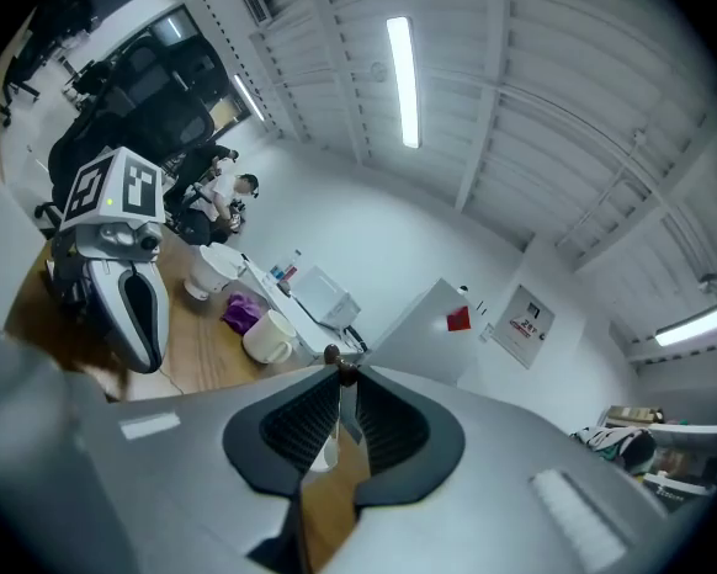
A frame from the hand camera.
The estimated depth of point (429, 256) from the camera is 177.4 centimetres.
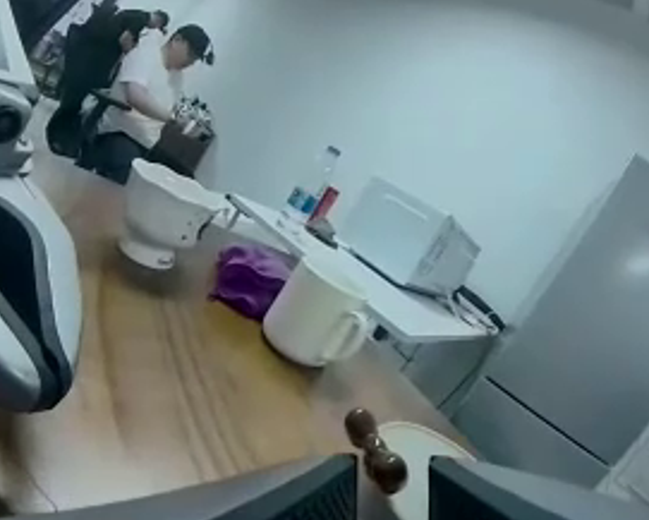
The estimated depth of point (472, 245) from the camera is 115.1 centimetres.
